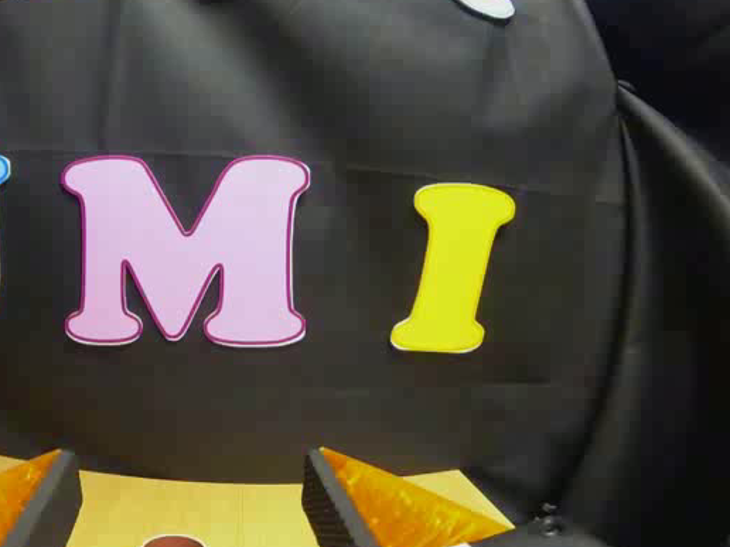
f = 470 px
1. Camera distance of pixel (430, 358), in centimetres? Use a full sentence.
The depth of pixel (430, 358) is 72.2 centimetres.
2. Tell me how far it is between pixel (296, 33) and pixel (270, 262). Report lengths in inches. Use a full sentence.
The straight-line distance between pixel (296, 33) and pixel (270, 262) is 14.9 inches.
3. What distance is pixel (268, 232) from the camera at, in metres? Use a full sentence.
The distance from the camera to pixel (268, 232) is 0.605 metres.
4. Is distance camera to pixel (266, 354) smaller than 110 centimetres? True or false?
true
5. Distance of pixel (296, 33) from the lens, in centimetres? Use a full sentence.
The distance from the camera to pixel (296, 33) is 56.6 centimetres.
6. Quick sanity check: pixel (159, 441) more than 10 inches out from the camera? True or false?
true
